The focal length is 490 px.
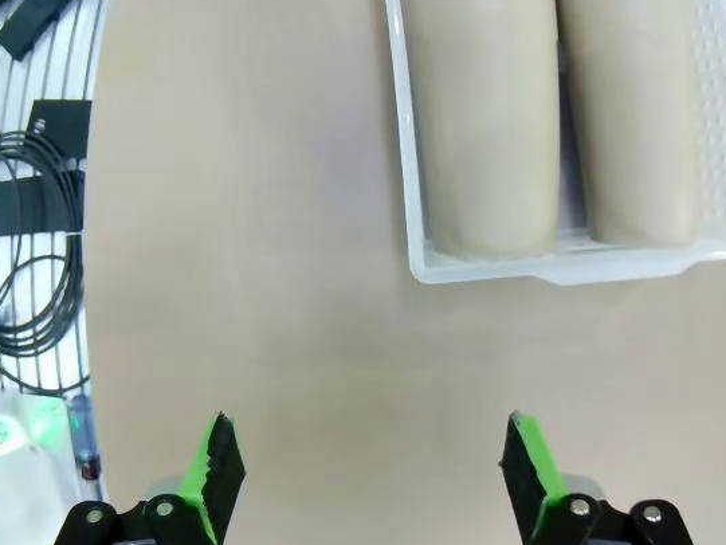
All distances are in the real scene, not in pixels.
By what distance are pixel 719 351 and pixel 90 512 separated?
38.1 centimetres

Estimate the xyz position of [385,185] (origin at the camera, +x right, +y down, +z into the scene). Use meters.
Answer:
(0.013, -0.051, 0.284)

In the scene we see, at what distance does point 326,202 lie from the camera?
284 mm

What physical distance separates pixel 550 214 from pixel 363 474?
0.625ft

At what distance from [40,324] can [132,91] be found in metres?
0.285

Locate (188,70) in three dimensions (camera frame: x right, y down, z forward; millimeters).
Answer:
(-112, -130, 282)

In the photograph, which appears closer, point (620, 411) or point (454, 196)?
point (454, 196)

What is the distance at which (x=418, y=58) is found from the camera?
216 mm

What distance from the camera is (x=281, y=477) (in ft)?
0.940

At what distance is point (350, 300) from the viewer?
0.285 meters

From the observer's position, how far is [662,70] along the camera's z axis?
0.644 feet

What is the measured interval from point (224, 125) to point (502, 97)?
0.550ft

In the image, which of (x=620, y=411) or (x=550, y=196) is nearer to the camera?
(x=550, y=196)

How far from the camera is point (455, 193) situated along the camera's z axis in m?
0.225

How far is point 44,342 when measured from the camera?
1.390 ft

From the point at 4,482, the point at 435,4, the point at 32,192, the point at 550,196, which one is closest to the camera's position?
the point at 435,4

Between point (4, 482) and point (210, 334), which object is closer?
point (210, 334)

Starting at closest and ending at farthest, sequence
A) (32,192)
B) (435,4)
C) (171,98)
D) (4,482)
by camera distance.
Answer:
(435,4)
(171,98)
(4,482)
(32,192)

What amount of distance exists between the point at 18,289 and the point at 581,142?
0.525 metres

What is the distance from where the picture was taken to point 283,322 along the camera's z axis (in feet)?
0.934

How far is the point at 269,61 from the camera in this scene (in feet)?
0.925

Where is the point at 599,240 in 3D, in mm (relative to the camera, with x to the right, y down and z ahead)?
(134, -19, 254)

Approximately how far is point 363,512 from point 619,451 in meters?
0.180
